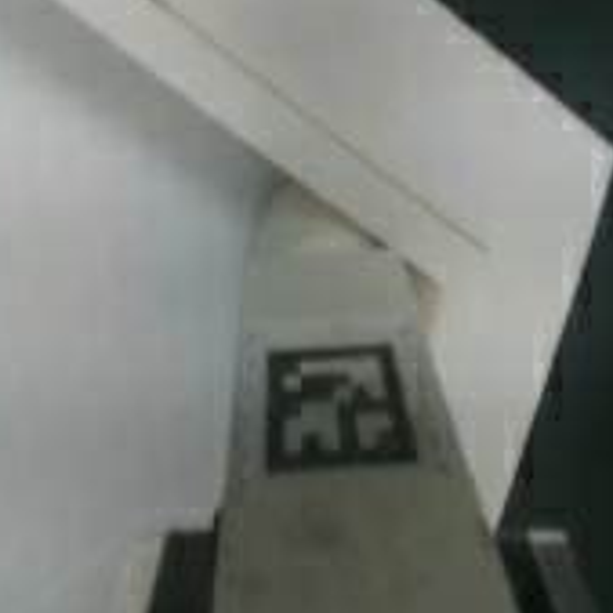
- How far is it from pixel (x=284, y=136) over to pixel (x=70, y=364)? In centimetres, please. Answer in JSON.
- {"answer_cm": 7}
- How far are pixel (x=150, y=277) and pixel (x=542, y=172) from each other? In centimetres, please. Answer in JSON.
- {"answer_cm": 9}
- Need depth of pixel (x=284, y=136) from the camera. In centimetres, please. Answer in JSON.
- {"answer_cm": 11}
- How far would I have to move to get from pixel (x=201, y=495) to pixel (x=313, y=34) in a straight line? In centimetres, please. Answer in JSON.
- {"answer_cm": 8}
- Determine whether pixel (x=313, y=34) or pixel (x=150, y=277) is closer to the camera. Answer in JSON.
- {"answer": "pixel (x=313, y=34)"}
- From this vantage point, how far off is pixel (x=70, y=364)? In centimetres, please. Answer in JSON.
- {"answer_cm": 14}
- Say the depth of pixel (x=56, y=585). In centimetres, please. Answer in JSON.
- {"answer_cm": 15}
